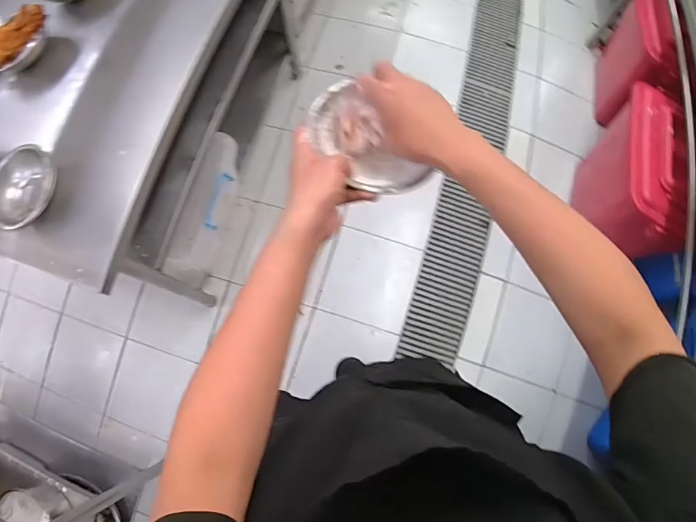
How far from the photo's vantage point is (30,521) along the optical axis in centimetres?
85.3

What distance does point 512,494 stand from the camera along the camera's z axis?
0.725 ft

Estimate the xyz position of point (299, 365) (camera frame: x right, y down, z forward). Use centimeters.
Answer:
(-16.0, 34.6, 151.5)

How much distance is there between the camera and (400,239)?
160.7 cm

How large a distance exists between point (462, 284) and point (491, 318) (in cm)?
15.3

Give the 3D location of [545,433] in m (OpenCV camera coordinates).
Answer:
(0.674, 0.527, 1.368)

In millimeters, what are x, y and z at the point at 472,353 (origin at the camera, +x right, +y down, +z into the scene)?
(432, 300, 1541)

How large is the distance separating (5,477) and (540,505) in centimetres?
130.4

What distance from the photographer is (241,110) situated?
135.1 cm

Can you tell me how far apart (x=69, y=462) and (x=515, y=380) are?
1.54 m

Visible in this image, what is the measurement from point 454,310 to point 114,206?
1.17 m

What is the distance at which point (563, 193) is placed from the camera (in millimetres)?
1628

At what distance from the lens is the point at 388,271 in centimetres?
158.9

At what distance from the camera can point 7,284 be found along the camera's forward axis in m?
1.58

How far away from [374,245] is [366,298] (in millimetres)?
183

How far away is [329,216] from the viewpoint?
1.554 ft

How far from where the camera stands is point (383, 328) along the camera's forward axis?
1559 millimetres
